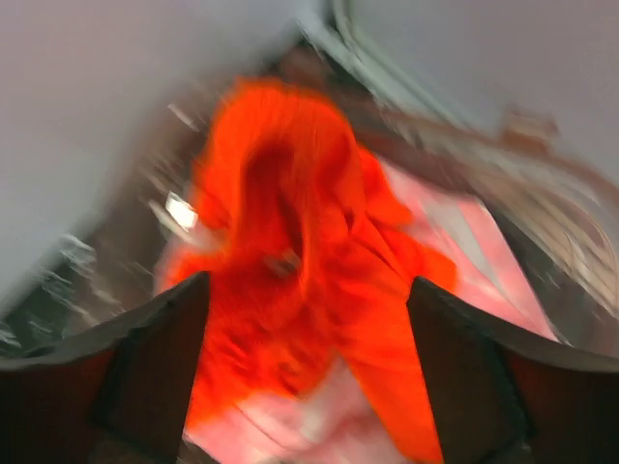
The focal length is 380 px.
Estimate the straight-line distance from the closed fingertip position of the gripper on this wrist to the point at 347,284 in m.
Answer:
0.172

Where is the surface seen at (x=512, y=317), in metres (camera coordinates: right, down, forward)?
(0.177, 0.072, 0.334)

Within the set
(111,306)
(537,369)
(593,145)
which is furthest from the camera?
(111,306)

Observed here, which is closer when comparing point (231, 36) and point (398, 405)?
point (398, 405)

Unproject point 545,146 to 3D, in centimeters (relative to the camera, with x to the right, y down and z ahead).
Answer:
(17.4, -6.7, 28.1)

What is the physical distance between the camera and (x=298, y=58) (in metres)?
0.441

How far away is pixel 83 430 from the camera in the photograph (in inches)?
2.72

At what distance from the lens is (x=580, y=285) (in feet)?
1.015

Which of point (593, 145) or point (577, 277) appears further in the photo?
point (577, 277)

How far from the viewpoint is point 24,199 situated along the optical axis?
1.167ft

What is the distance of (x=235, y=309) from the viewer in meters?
0.284

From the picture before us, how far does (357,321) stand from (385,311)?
0.084 ft

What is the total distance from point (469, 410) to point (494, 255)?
0.289 m

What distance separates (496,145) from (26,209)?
43.3 centimetres

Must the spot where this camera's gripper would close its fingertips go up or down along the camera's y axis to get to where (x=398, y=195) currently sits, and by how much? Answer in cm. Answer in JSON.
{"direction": "up", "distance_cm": 5.7}

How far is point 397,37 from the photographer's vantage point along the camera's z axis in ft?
1.307

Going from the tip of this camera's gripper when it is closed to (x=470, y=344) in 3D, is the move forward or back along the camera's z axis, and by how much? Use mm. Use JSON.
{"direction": "back", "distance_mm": 54}

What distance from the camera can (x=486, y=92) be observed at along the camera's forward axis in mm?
330

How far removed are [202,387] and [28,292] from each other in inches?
12.49

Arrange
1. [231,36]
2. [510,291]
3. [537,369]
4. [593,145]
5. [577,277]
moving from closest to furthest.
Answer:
[537,369] → [593,145] → [577,277] → [510,291] → [231,36]

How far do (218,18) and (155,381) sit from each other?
1.164ft

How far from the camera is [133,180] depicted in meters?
0.443

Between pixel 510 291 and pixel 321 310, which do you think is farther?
pixel 510 291

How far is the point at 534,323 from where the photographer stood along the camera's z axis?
12.86 inches

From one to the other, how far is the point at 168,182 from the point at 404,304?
303 mm

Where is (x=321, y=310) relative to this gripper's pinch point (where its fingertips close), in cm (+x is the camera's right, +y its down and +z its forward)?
(0.8, 4.1, 15.5)

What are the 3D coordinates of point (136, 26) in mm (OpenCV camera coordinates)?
(-143, -170, 304)
